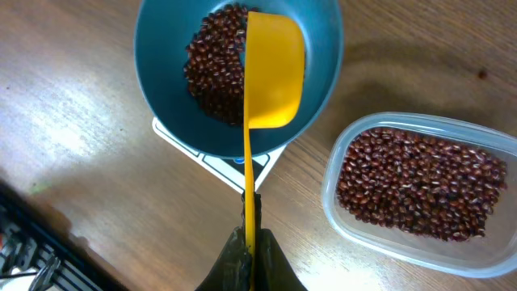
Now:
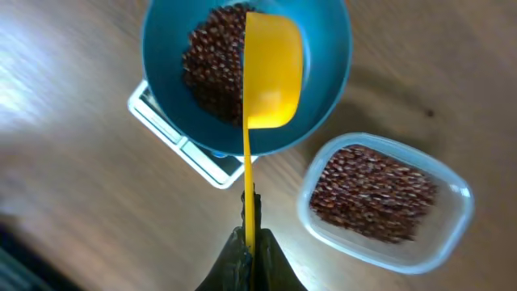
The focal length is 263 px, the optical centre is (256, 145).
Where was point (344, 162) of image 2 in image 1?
[371, 149]
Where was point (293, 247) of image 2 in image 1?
[337, 252]
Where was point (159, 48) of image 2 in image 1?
[156, 67]
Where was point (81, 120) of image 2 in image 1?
[118, 146]
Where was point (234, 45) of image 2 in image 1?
[231, 47]
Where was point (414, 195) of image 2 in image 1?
[474, 177]
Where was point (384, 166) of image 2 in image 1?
[424, 147]
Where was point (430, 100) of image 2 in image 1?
[479, 58]
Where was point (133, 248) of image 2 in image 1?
[179, 261]
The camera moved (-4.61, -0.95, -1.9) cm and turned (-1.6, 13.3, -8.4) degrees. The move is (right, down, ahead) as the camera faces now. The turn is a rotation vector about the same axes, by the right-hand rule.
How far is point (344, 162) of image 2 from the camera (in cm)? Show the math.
In image 1: (371, 149)
Lens distortion: small
Without the rotation = (371, 149) rotated by (1.6, -13.3, 8.4) degrees = (303, 153)
Disparity in x = 303 - 344 = -41 px
Pixels from centre = 303 - 256 = 47 px
Depth = (focal length * move right - pixels from centre * move ahead) / disparity = (263 * (-4.61) - 47 * (-1.9)) / (-41) = (-1212.43 - (-89.3)) / (-41) = -1123.13 / (-41) = 27.4 cm
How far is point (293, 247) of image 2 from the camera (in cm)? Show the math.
In image 1: (337, 252)
Lens distortion: small
Without the rotation = (337, 252) rotated by (1.6, -13.3, 8.4) degrees = (258, 246)
Disparity in x = 258 - 293 = -35 px
Pixels from centre = 258 - 256 = 2 px
Depth = (focal length * move right - pixels from centre * move ahead) / disparity = (263 * (-4.61) - 2 * (-1.9)) / (-35) = (-1212.43 - (-3.8)) / (-35) = -1208.63 / (-35) = 34.5 cm
